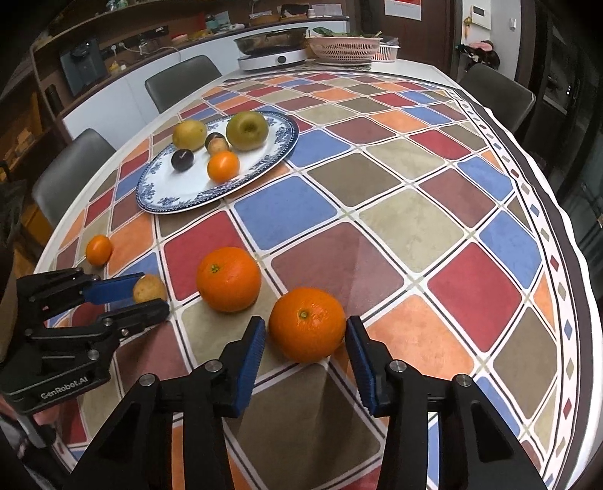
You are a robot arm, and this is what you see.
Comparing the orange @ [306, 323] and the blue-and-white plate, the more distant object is the blue-and-white plate.
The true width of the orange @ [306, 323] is 37 mm.
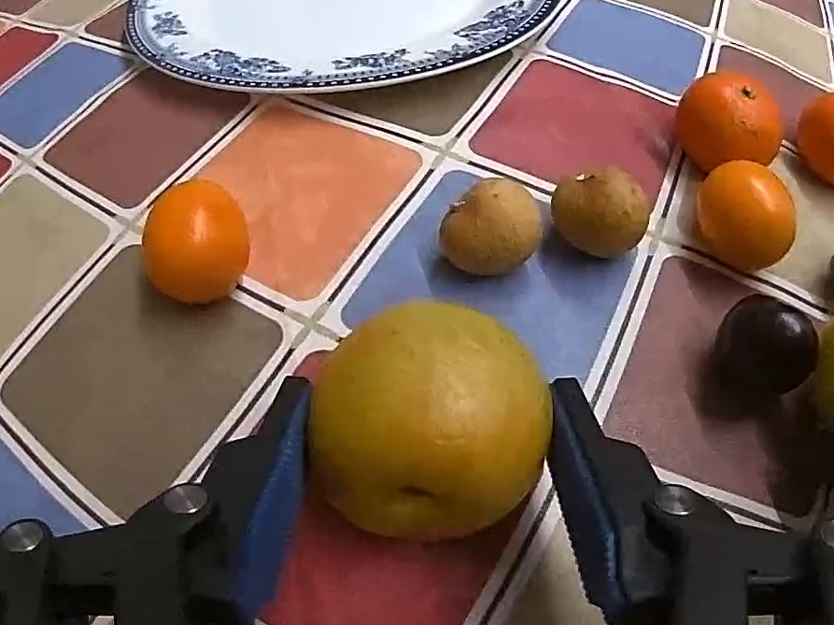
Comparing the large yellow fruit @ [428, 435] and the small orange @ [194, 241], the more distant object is the small orange.
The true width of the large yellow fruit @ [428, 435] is 45 mm.
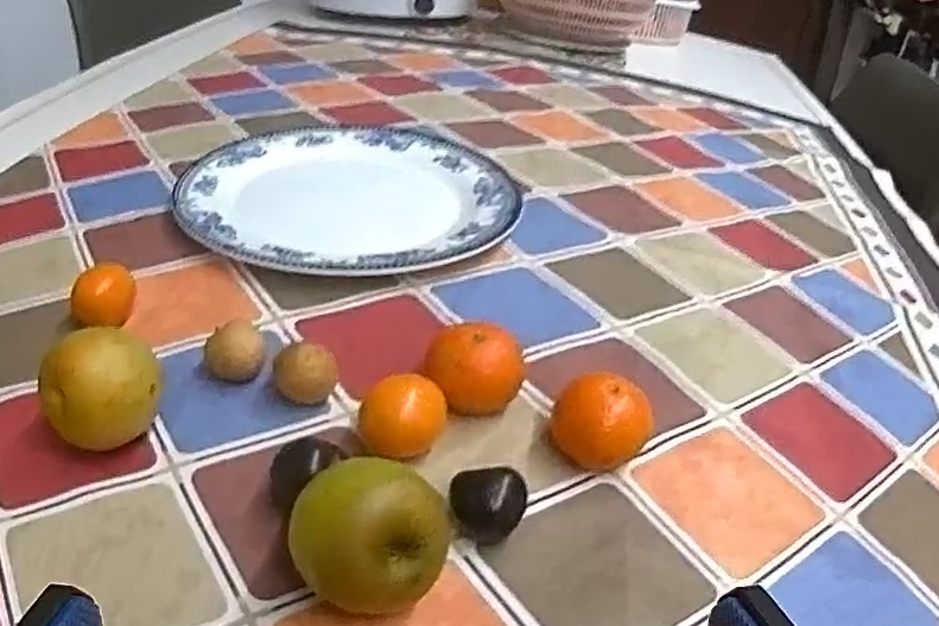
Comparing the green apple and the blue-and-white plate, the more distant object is the blue-and-white plate.
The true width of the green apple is 49 mm.
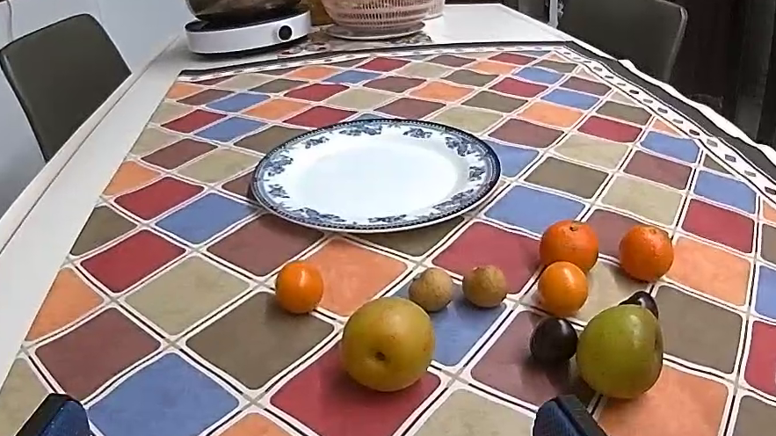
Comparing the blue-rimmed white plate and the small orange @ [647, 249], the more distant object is the blue-rimmed white plate.
